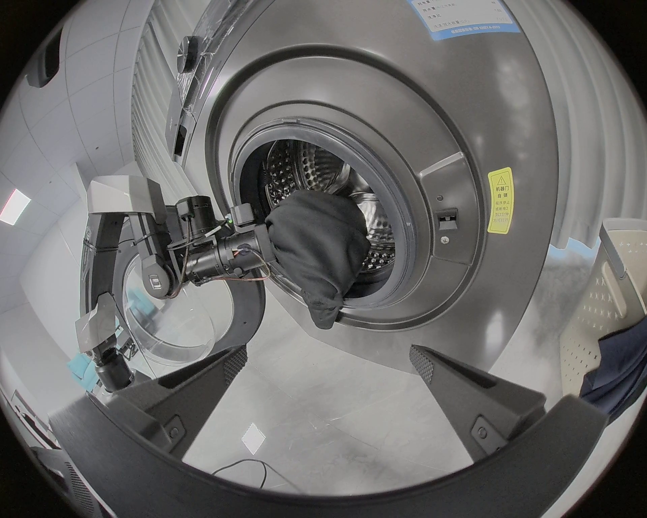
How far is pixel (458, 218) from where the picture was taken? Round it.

5 inches

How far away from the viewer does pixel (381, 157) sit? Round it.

5 inches

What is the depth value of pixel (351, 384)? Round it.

19 inches

